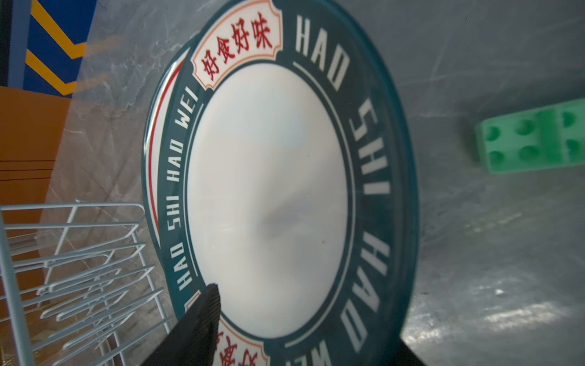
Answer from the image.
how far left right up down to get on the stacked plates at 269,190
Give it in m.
Move 0.009 m left and 0.019 m up to align with the stacked plates at 269,190.
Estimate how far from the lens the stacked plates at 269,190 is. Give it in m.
The camera is 0.135 m from the stacked plates at 269,190.
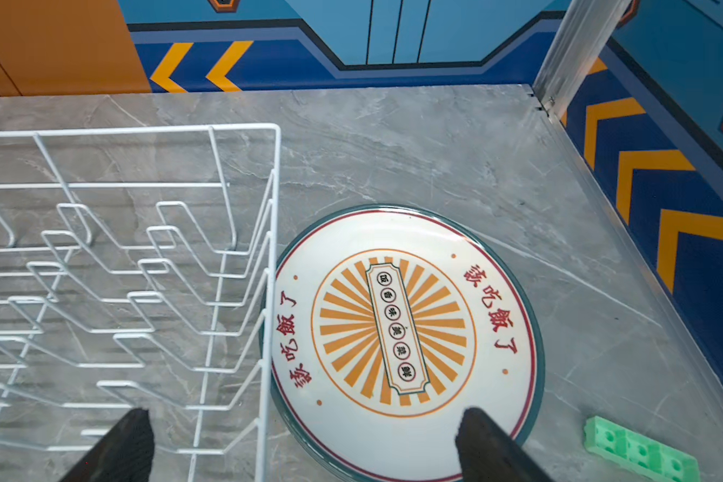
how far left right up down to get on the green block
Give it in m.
Move 0.226 m right and 0.158 m down to align with the green block.
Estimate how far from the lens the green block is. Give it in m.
The camera is 0.247 m from the green block.
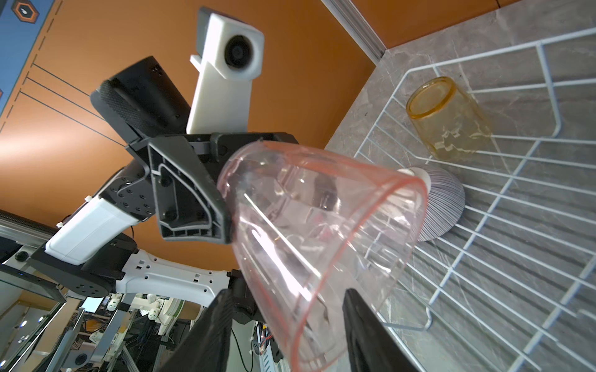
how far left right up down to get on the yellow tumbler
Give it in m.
Move 0.212 m right and 0.027 m up to align with the yellow tumbler.
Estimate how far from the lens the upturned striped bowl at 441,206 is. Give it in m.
The camera is 0.266 m from the upturned striped bowl.
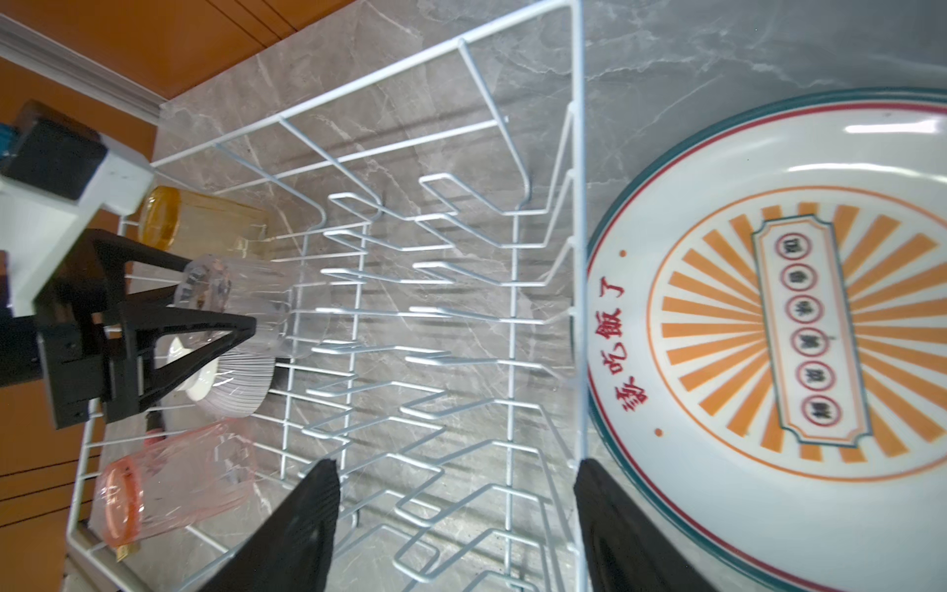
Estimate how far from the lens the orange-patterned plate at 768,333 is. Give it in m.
The camera is 0.160 m from the orange-patterned plate at 768,333.
